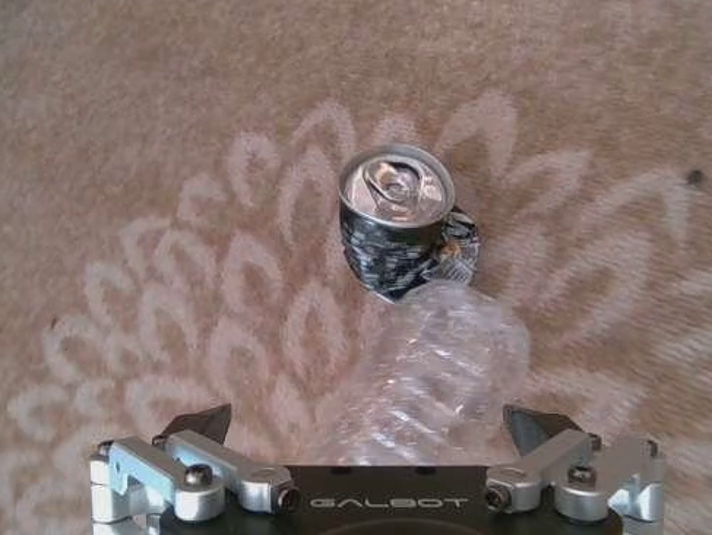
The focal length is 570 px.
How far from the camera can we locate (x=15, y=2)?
538mm

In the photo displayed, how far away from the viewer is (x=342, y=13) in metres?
0.378

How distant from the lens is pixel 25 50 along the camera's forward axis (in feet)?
1.646

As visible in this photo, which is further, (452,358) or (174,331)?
(174,331)

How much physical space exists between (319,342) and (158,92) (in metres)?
0.240

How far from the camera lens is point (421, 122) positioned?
327mm

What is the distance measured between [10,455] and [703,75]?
0.441 m

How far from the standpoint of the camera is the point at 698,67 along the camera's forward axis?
282 mm

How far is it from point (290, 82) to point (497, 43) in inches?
5.16

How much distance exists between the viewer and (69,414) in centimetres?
34.1

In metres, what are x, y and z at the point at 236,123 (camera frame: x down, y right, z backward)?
(-0.095, -0.079, -0.378)

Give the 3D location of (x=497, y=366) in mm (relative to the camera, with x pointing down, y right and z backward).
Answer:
(41, 59, -240)

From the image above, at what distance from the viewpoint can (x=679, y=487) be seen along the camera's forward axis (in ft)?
0.733

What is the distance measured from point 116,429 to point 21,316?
0.411ft

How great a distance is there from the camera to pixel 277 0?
0.406m

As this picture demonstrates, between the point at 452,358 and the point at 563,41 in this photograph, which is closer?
the point at 452,358

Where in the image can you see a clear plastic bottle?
(443, 361)

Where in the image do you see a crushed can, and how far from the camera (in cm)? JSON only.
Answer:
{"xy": [395, 219], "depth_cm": 26.4}

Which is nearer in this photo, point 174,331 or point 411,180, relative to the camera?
point 411,180
